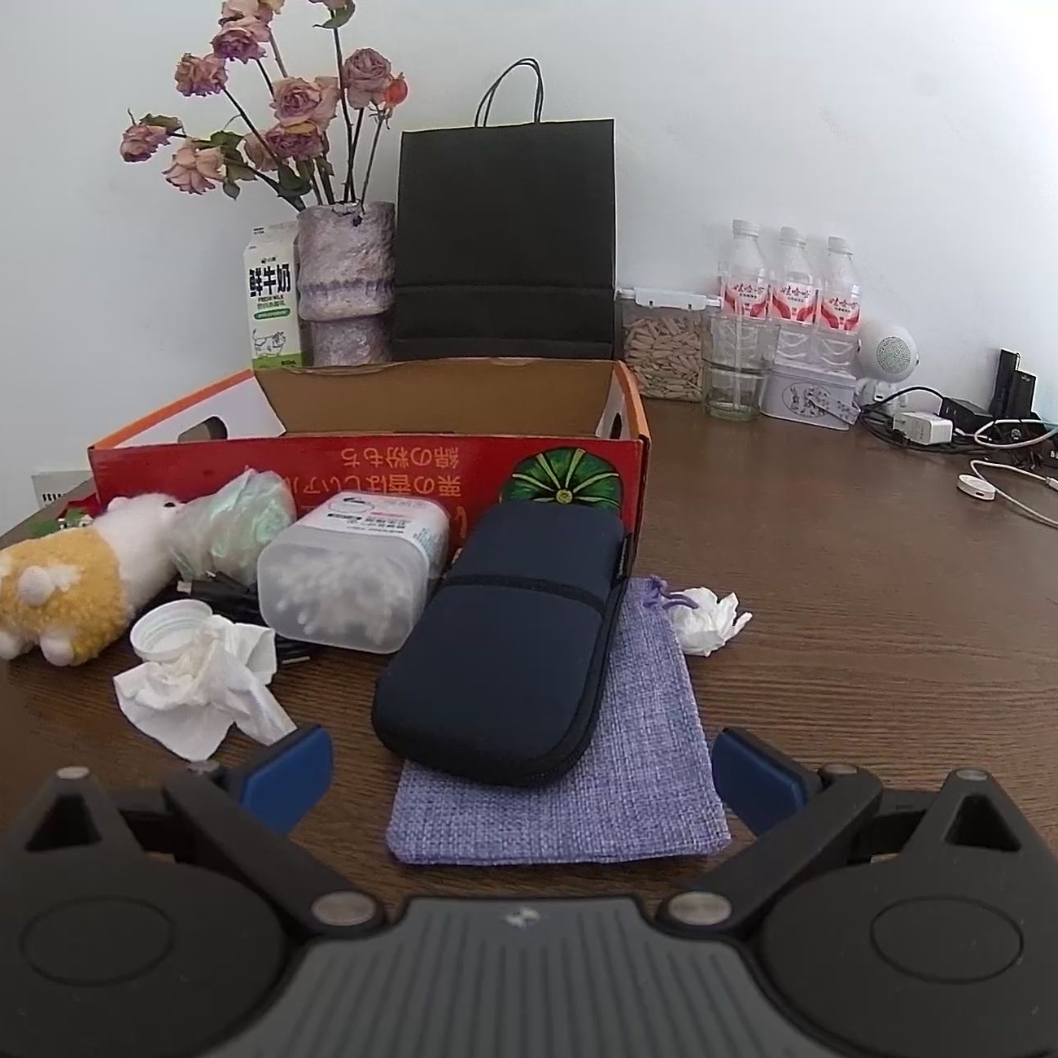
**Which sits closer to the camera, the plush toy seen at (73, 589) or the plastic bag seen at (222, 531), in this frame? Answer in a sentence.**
Checking the plush toy seen at (73, 589) against the plastic bag seen at (222, 531), the one with less depth is the plush toy.

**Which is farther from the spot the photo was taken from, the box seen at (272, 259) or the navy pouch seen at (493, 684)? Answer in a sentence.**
As for the box seen at (272, 259) and the navy pouch seen at (493, 684), the farther away is the box.

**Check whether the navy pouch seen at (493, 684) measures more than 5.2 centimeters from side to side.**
Yes.

